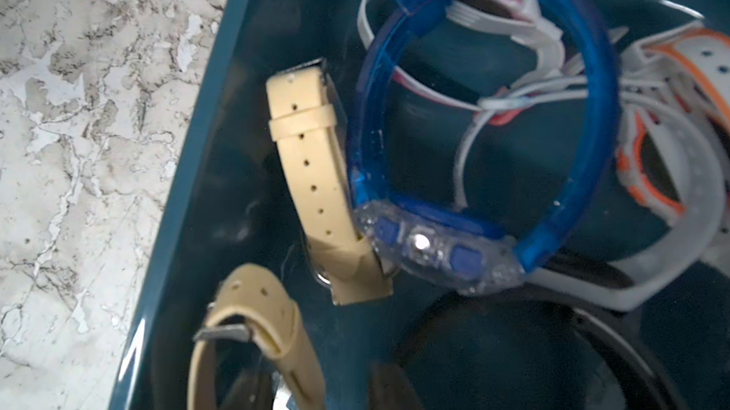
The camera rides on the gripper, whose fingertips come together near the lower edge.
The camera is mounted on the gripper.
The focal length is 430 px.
What is the vertical displacement of the cream strap near (301, 110) from the gripper axis in the gripper's frame?
A: 5 cm down
B: 5 cm up
B: 5 cm up
which direction should the robot hand go, and how much, to face the blue watch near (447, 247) straight on
A: 3 cm to the left and 3 cm up
B: 3 cm to the right and 3 cm up
C: 3 cm to the left and 3 cm down
D: 3 cm to the right and 3 cm down
B: 3 cm to the right and 3 cm up
Measured only along the gripper's pointing direction, how far away from the fingertips is the cream strap near (301, 110)?
A: 6 cm
B: 4 cm
C: 3 cm
D: 9 cm
B: 4 cm
Tool tip moves 2.7 cm along its heading. Still short of the blue watch afterwards?
A: Yes
B: No
B: No
